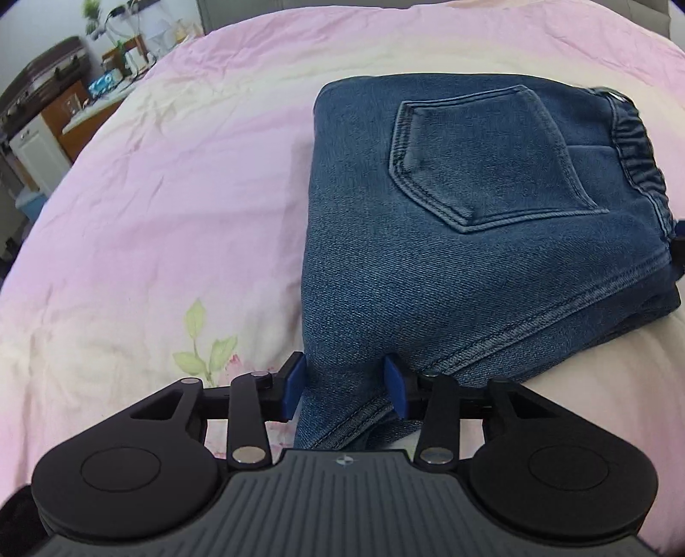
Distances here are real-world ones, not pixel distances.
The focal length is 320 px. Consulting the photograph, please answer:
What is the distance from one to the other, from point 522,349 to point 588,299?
0.051m

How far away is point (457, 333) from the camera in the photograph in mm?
121

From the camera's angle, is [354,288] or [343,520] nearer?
[343,520]

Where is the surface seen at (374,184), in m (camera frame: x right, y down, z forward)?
(0.015, -0.053, 0.161)

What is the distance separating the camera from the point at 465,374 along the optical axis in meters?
0.122

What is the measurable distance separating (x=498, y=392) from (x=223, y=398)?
82 mm

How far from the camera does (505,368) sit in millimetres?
123

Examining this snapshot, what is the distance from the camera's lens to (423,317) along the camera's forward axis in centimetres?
12.2

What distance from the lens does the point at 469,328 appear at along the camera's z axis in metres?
0.121

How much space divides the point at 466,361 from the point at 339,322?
55mm

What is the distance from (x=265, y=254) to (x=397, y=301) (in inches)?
4.43

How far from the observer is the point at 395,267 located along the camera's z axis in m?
0.132

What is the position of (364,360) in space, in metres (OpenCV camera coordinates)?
(0.008, 0.030, 0.124)

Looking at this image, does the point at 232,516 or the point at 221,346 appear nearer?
the point at 232,516

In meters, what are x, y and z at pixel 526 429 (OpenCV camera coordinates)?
(0.043, 0.035, 0.061)

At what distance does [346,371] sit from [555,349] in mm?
100

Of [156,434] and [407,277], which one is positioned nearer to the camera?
[156,434]

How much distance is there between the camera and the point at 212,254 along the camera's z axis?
0.214 meters

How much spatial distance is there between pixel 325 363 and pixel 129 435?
0.083 metres

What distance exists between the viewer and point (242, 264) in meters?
0.205

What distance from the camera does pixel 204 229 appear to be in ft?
0.741

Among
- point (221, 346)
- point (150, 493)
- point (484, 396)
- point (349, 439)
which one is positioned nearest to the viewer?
point (150, 493)

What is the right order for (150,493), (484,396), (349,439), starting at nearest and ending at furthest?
(150,493) < (484,396) < (349,439)
